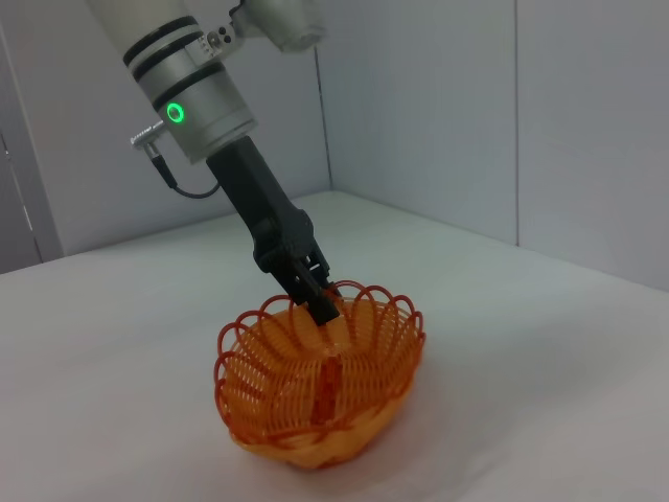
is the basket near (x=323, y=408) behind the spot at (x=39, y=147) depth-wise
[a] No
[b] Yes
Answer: a
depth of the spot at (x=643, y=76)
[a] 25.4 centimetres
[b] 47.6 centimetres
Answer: b
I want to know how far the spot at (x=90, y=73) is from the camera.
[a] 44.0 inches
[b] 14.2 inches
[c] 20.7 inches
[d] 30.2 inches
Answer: d
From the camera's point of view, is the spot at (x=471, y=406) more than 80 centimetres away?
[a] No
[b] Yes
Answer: a
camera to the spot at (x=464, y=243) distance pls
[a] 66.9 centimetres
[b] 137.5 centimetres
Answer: a
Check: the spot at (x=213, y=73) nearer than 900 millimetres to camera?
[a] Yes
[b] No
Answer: a
